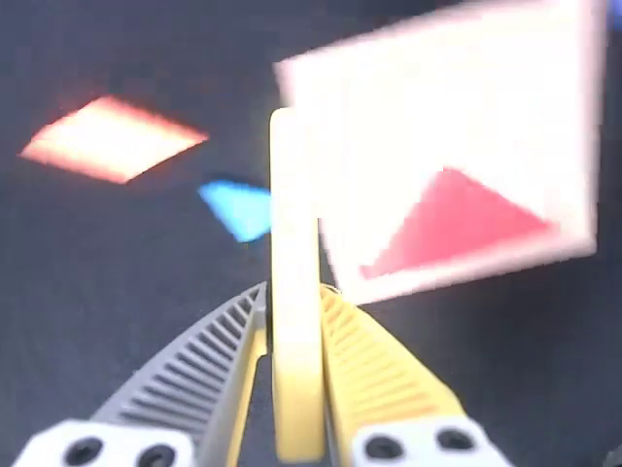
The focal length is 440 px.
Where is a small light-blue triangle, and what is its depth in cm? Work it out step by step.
Location: (238, 208)
Opposite edges: (234, 182), (234, 235)
Apparent size = 235 - 182 = 53 px
Physical size: about 2.6 cm
Depth = focal length * physical size / apparent size = 440 * 2.6 / 53 = 21.6 cm
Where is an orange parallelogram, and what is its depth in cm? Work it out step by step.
Location: (112, 146)
Opposite edges: (104, 179), (125, 101)
Apparent size = sqrt((125 - 104)^2 + (179 - 101)^2) = 81 px
Physical size: about 3.7 cm
Depth = focal length * physical size / apparent size = 440 * 3.7 / 81 = 20.1 cm
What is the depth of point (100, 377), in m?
0.246
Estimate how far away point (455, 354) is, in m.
0.238
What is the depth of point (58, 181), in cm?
20.3
